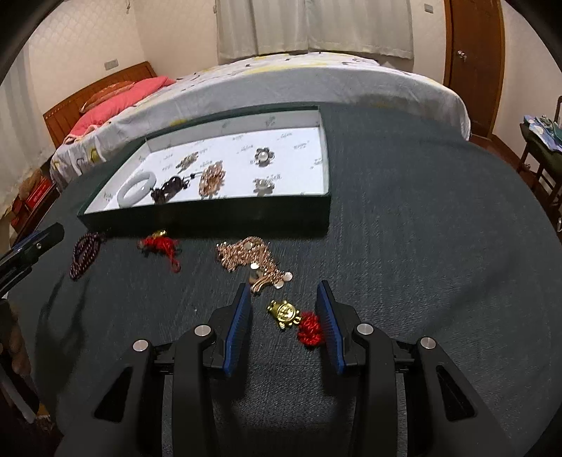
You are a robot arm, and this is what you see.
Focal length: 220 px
Query: what is the distance from camera to point [365, 106] minus the distance to point [129, 262]
A) 6.6 centimetres
B) 24.0 centimetres
C) 12.5 centimetres
Result: B
Query: depth of point [139, 329]
A) 12.9 centimetres
B) 7.7 centimetres
Result: A
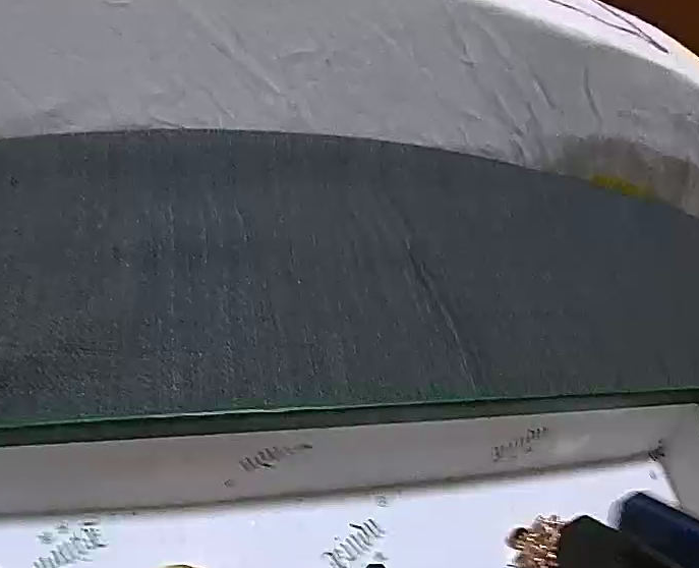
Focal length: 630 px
Query: depth of point [564, 111]
A) 84.8 centimetres
B) 39.3 centimetres
Result: B
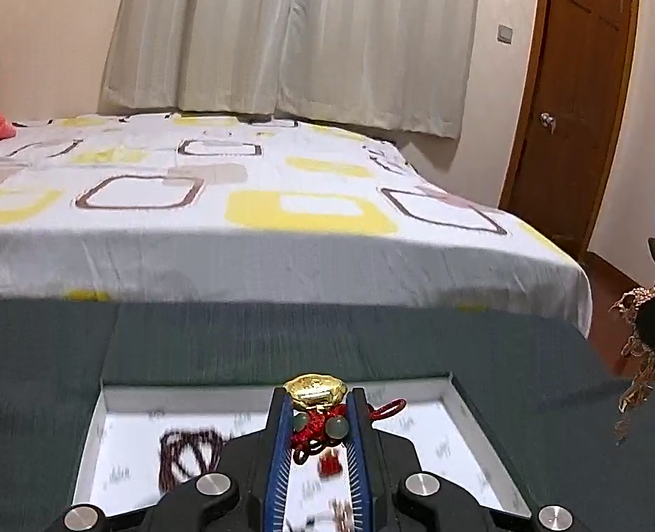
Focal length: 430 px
Query: depth of point [536, 29]
A) 187.1 centimetres
B) 381.6 centimetres
Result: A
